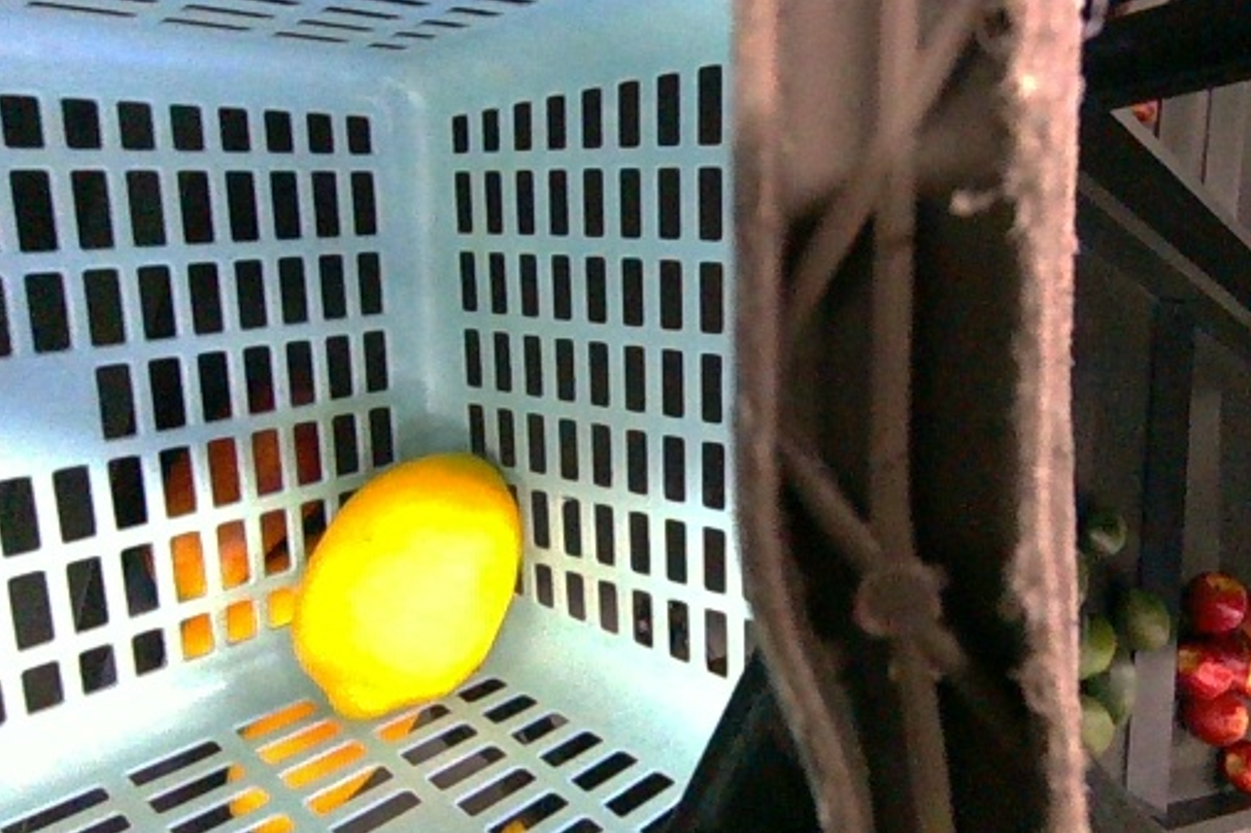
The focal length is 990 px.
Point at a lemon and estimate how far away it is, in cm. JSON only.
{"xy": [411, 584], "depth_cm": 29.4}
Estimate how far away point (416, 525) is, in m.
0.300
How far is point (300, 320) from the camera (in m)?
0.308
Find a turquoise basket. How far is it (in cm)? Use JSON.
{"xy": [194, 75], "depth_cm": 27.8}
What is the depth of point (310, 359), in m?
0.312
